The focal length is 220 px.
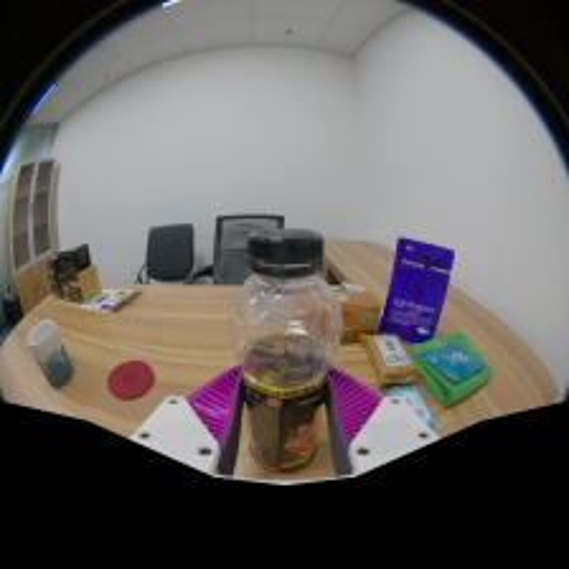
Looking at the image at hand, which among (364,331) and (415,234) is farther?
(415,234)

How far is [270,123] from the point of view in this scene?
4.378 ft

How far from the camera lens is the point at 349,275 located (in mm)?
758

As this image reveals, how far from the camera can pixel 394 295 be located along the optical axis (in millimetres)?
393

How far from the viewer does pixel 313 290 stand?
0.323ft

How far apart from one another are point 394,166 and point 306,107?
84.5 centimetres

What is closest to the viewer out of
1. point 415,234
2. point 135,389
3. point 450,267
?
point 135,389

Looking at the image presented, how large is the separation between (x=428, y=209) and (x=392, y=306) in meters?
0.792

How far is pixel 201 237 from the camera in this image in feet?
5.304

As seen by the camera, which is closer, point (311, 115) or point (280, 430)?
point (280, 430)

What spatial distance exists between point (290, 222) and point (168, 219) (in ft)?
3.186

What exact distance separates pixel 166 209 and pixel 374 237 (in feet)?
5.227

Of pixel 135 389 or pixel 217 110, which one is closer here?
pixel 135 389

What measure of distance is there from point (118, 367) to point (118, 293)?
0.374 m

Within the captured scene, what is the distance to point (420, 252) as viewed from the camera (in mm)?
353

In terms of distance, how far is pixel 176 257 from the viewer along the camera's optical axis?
54.65 inches

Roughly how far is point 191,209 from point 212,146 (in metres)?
0.520

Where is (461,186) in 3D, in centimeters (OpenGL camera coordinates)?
(72.6, 40.0, -62.3)

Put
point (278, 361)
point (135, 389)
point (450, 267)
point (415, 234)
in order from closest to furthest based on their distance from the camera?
point (278, 361)
point (135, 389)
point (450, 267)
point (415, 234)

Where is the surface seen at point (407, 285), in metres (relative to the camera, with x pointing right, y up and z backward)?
(0.230, -0.005, -0.376)

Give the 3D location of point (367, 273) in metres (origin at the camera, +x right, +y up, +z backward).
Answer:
(0.305, 0.038, -0.797)

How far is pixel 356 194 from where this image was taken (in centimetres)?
157.8

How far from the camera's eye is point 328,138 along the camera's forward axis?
140.6 cm
